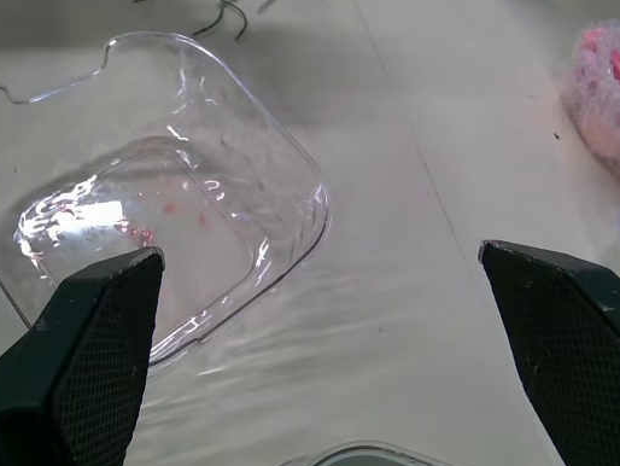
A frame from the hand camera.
**Find out if pixel (364,414) is farther than 4 in from the camera
Reply YES or NO.**
YES

**Please report how much more distance separates the camera from pixel (352,413) than from pixel (169,426).**
1.4 in

**If you measured straight from pixel (110,371) to pixel (352,413) with a ruler, what would you get?**
8.5 in

**In terms of distance from the camera, by what margin does pixel (226,182) exceed pixel (592,345)?**
8.9 in

**Please report the distance between the lens and pixel (110,371).**
2.7 in

**I want to know how far pixel (273,231) is from the camera.**
11.6 in

